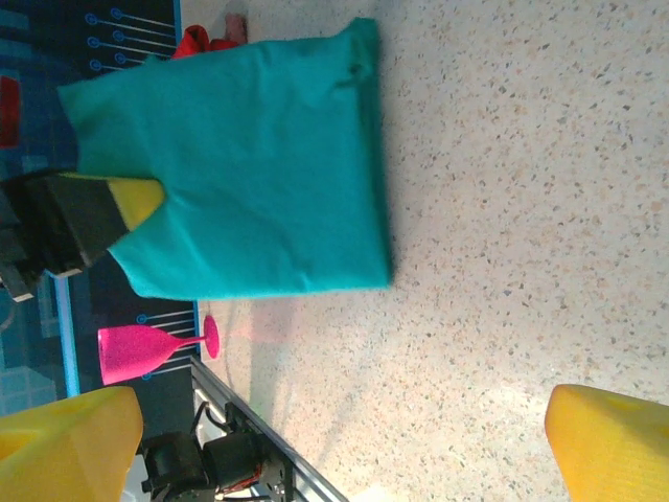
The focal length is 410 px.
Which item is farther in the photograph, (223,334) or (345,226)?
(223,334)

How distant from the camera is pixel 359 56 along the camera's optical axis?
0.277 meters

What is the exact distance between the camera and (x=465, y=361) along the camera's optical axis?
0.261 m

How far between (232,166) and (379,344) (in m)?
0.177

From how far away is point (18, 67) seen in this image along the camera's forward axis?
0.628m

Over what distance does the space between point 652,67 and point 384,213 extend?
0.571 feet

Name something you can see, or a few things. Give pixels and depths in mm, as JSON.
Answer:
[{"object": "teal shirt", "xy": [240, 167], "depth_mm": 288}]

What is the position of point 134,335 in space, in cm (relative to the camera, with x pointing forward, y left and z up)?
(61.6, 30.6, -12.1)

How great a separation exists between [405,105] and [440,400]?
0.677ft

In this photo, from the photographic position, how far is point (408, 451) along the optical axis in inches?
12.33

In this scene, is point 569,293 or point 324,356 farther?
point 324,356

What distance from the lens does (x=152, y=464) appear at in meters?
0.469

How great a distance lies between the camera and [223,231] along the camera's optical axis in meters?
0.294

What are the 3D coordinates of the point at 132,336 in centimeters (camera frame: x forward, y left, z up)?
(61.3, 30.7, -12.2)

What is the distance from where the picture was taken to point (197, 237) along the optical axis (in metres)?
0.293

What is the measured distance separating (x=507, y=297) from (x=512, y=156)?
7.9cm

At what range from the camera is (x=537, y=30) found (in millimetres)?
206

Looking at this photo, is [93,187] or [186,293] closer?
[93,187]
